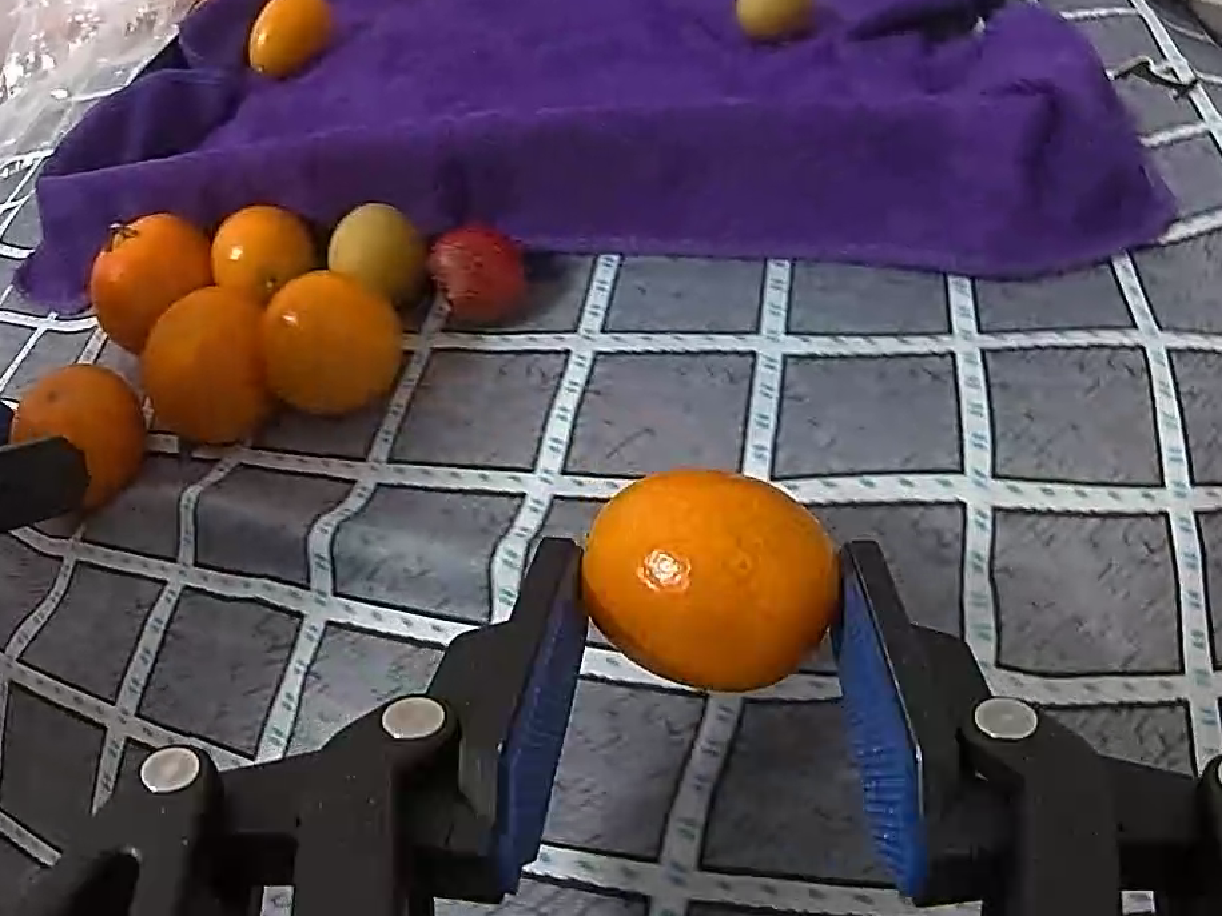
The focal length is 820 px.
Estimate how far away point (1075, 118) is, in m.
0.170
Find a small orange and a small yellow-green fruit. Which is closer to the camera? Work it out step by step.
Small orange: pixel (709, 576), depth ≈ 10.3 cm
Small yellow-green fruit: pixel (776, 3), depth ≈ 24.7 cm
Comparison: 10.3 < 24.7
Answer: small orange
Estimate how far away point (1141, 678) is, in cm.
11.9
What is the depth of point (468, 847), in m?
0.063
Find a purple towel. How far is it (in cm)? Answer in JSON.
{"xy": [540, 63], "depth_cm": 26.7}
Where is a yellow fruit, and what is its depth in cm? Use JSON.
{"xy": [375, 245], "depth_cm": 19.1}
